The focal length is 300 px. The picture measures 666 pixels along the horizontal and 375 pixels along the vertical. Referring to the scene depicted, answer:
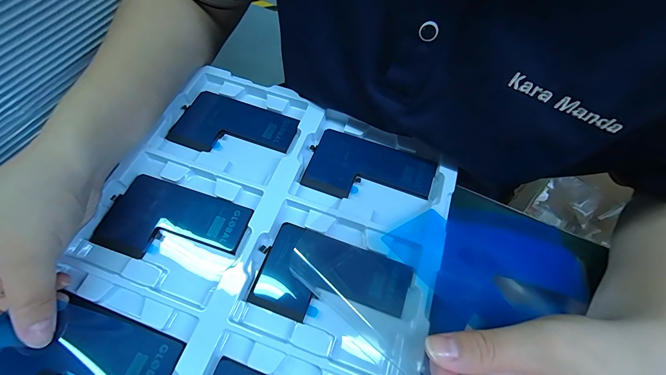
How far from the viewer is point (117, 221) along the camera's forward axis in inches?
9.47

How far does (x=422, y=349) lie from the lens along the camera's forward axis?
19.7 centimetres

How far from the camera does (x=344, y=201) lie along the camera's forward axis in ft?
0.825

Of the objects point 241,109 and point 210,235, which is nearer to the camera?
point 210,235

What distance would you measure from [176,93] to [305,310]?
233 millimetres

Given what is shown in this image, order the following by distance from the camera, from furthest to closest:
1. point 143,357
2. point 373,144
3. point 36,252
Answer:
1. point 373,144
2. point 143,357
3. point 36,252

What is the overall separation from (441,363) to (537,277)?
0.139 metres

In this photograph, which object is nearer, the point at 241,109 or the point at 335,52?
the point at 335,52

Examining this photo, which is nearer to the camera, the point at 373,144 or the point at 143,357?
the point at 143,357

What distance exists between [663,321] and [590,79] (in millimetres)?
138

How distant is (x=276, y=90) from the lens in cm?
29.6

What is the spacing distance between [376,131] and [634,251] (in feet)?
0.724

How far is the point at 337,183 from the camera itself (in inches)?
10.30

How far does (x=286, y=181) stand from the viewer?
0.823 feet

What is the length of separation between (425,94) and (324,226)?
127 millimetres

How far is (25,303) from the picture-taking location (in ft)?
0.563

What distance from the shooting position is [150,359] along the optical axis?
0.644 feet

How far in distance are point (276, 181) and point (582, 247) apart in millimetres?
270

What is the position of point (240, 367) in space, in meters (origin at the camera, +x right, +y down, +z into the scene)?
(-0.061, 0.119, 0.196)

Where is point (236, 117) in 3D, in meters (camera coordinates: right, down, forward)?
(-0.094, -0.068, 0.288)

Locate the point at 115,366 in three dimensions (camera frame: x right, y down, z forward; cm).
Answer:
(-14.3, 11.7, 19.3)

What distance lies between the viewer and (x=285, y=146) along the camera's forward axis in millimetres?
278

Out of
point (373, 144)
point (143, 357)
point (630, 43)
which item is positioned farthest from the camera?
point (373, 144)
